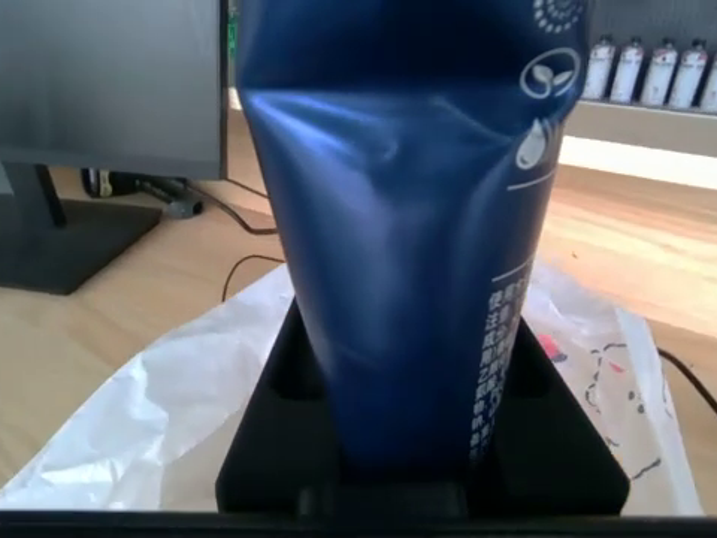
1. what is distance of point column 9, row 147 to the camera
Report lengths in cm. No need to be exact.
46 cm
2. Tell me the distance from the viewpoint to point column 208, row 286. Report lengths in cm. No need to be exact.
47 cm
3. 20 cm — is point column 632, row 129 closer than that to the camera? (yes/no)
no
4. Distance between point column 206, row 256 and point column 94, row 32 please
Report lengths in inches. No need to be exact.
9 in
